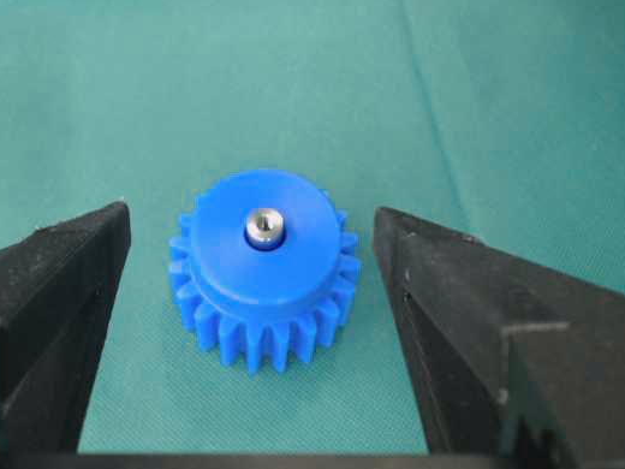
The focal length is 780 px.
narrower than 100 mm, the gear? Write 1 for yes and 0 for no. Answer: 1
